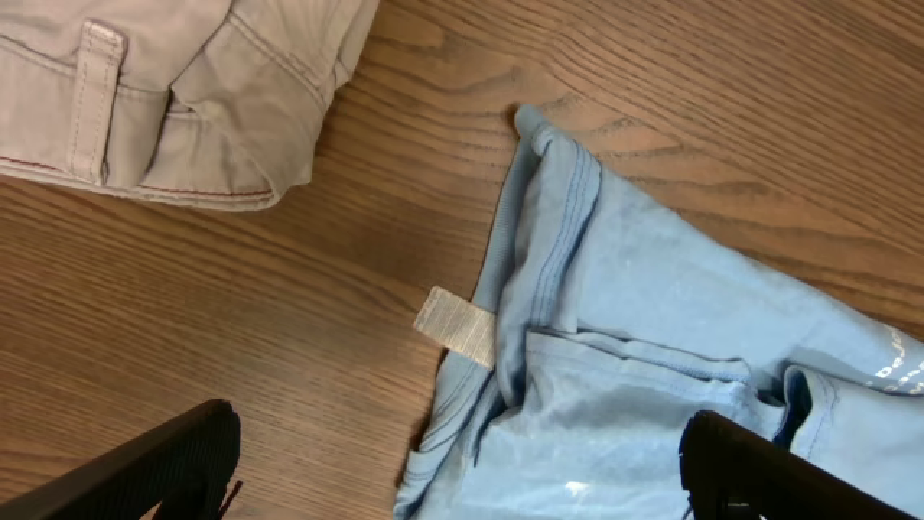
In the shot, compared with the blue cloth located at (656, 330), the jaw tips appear lower.
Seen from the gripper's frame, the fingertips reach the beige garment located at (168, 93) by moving 0.106 meters to the left, 0.053 meters up and 0.106 meters forward.
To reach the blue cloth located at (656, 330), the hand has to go right.
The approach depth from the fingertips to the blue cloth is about 0.138 meters.
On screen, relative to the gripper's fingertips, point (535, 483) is lower.
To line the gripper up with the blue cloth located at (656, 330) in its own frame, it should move 0.103 meters to the right and 0.070 meters down.
